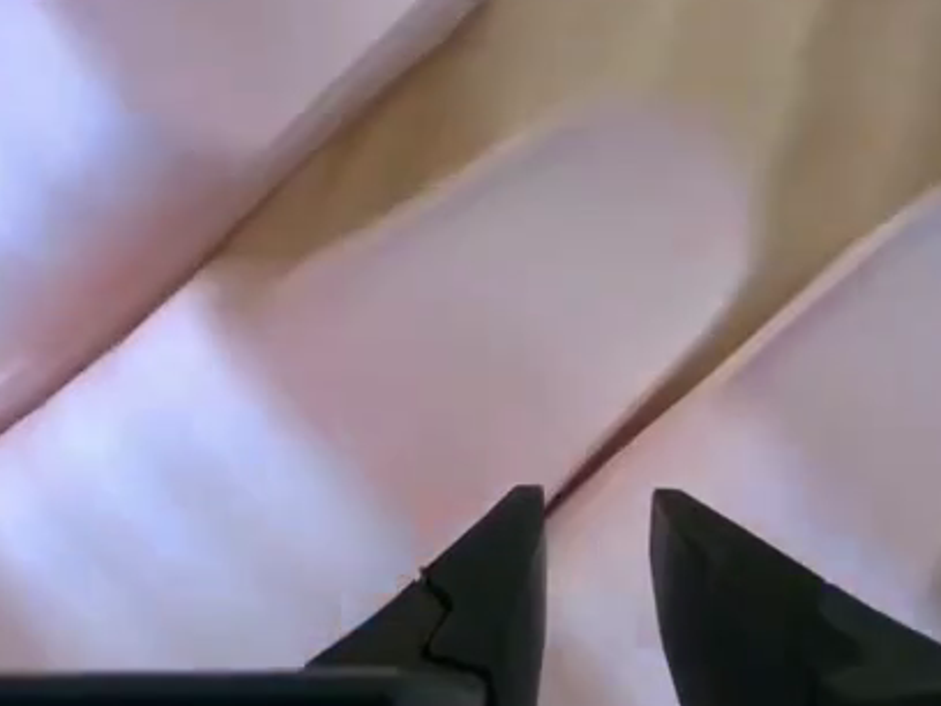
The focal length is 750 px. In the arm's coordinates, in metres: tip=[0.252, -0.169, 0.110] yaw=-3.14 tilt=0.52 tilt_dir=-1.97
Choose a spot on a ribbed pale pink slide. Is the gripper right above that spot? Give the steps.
Ribbed pale pink slide: at (51, 114)
Spot straight below the gripper: (480, 502)
Gap right in the picture: about -0.125 m
Gap up in the picture: about 0.109 m
Picture right, in the arm's axes = (cos(yaw), sin(yaw)) = (cos(-3.14), sin(-3.14)) = (-1.000, -0.002)
Picture up, in the arm's axes = (-sin(yaw), cos(yaw)) = (0.002, -1.000)
Move = gap right * picture right + gap up * picture up = -0.125 * (-1.000, -0.002) + 0.109 * (0.002, -1.000) = (0.125, -0.109) m
New position = tip + move = (0.252, -0.169) + (0.125, -0.109) = (0.377, -0.278) m
Distance to move = sqrt(0.125^2 + (-0.109)^2) = 0.166 m
Lined up (within 0.02 m)? 0.166 >= 0.02, so no
